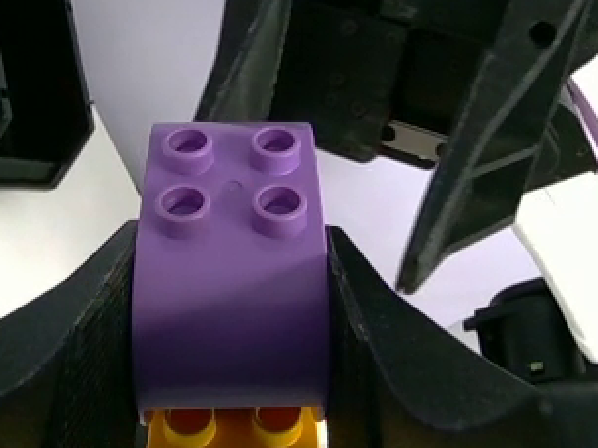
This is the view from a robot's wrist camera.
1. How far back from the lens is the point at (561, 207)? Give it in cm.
40.7
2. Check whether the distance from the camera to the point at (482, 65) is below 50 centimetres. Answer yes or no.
Yes.
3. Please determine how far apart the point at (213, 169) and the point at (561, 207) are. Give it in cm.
30.5
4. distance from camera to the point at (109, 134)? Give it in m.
0.811
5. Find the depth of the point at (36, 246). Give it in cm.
64.8
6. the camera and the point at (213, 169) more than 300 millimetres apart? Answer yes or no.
No.
